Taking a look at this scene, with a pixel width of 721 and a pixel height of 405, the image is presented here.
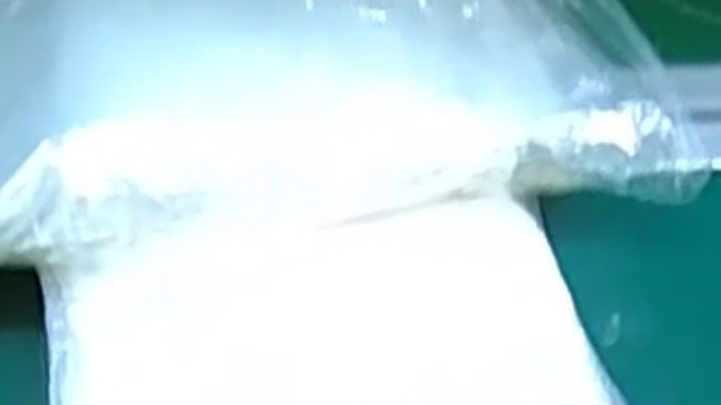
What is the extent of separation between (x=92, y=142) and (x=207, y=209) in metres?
0.030

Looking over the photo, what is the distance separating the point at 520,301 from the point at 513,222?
0.82 inches

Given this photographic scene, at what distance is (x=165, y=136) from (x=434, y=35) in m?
0.073

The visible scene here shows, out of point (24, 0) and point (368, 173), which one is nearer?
point (368, 173)

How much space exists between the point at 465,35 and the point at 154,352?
110 millimetres

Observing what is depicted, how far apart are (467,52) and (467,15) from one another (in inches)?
0.49

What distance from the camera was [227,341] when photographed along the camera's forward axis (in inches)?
11.39

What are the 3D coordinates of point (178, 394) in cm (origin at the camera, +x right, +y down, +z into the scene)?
(-4.0, 4.2, 27.8)

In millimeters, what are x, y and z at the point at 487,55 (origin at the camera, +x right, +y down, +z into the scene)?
(31, -36, 316)

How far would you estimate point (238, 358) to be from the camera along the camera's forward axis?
0.944 ft

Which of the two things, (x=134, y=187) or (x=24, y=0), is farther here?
(x=24, y=0)

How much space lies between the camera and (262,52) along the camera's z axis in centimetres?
30.5

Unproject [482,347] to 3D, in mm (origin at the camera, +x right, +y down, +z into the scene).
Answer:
(28, 33, 294)

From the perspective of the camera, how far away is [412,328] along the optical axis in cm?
29.6

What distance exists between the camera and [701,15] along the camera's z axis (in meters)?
0.393

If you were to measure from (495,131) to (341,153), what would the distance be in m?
0.037

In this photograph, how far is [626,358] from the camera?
30.7 cm

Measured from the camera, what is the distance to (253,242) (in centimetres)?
29.4

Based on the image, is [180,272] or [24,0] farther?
[24,0]

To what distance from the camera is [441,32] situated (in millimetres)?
317

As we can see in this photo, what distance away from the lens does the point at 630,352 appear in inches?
12.13
